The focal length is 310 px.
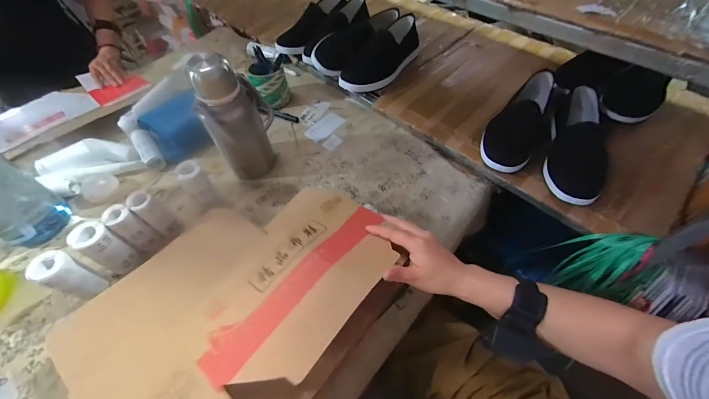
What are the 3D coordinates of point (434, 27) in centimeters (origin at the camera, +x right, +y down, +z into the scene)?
(25.9, -56.1, 100.3)

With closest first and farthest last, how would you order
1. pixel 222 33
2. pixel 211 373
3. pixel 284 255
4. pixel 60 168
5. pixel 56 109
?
pixel 211 373 < pixel 284 255 < pixel 60 168 < pixel 56 109 < pixel 222 33

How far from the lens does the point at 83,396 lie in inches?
13.96

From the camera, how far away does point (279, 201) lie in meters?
0.615

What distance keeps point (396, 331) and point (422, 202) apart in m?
0.246

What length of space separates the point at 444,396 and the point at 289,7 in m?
1.211

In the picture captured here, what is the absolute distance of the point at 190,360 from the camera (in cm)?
35.8

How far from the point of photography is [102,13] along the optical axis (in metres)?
1.066

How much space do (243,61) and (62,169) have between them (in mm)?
544

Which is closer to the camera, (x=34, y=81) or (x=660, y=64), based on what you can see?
(x=660, y=64)

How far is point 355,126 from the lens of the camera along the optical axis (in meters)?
0.741

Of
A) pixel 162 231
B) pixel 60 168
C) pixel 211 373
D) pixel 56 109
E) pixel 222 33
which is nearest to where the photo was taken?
pixel 211 373

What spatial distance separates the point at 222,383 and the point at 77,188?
0.584 meters

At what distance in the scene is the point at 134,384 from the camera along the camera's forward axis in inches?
13.96

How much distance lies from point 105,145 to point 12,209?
0.625 feet

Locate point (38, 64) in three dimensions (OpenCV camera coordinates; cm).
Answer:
(-121.2, -51.6, 117.9)

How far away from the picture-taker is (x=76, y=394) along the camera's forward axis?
35.9 centimetres

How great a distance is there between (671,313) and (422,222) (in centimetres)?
42.1

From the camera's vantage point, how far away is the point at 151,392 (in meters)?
0.347

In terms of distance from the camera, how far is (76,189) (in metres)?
0.646

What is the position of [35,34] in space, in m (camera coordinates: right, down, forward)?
(-1.181, -0.613, 1.141)

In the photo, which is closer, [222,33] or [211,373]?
[211,373]

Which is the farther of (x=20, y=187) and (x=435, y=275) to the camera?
(x=20, y=187)
